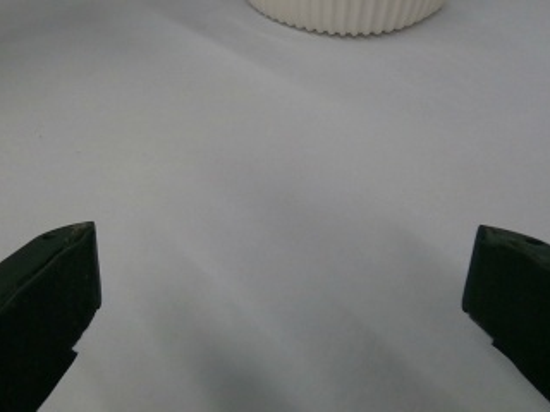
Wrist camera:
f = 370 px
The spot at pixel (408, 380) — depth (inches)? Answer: roughly 4.6in
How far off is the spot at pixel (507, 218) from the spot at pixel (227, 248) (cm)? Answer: roughly 10.9cm
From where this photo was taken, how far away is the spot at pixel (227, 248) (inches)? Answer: roughly 5.8in
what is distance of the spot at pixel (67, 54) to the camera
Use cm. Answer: roughly 24.8cm
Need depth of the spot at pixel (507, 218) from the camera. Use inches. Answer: roughly 6.0in
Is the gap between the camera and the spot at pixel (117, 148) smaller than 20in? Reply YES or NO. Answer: YES
